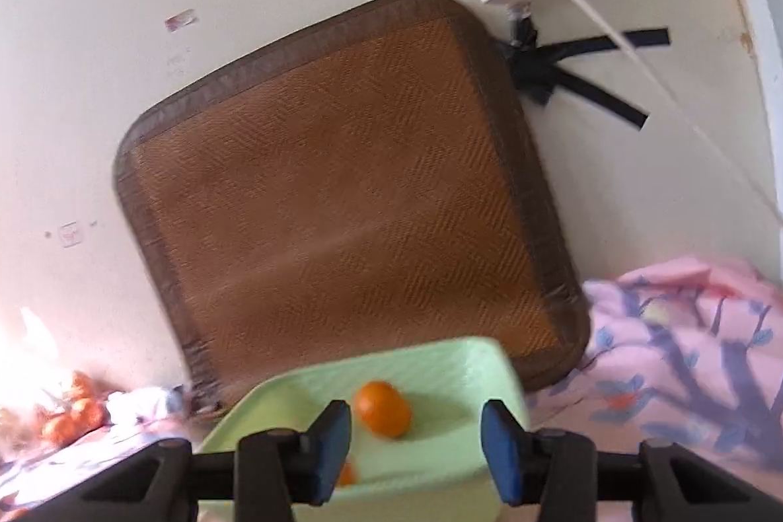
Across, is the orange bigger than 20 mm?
Yes
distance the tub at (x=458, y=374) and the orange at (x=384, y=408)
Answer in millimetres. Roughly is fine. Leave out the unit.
54
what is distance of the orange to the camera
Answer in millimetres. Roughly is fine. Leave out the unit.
315
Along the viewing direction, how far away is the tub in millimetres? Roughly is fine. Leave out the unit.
323
